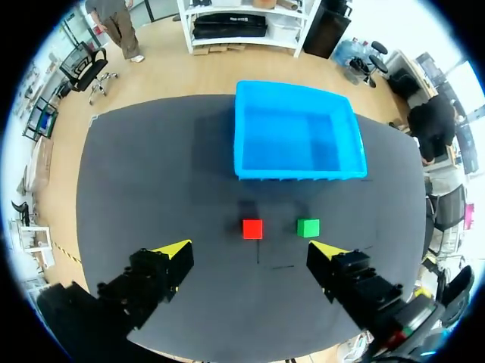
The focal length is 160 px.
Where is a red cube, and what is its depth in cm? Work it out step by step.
Position in the image: (251, 226)
Opposite edges: (242, 229), (262, 229)
Size in pixels = 262 − 242 = 20 px
Actual size ≈ 3.0 cm
Depth = focal length × actual size ÷ size in pixels = 160 × 3.0 ÷ 20 = 24.0 cm
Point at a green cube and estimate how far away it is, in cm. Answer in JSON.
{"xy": [308, 226], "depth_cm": 24.7}
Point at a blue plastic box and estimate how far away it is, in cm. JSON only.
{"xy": [297, 131], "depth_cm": 29.7}
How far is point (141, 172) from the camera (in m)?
0.260
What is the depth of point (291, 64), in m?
1.211
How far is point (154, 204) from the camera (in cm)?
25.5
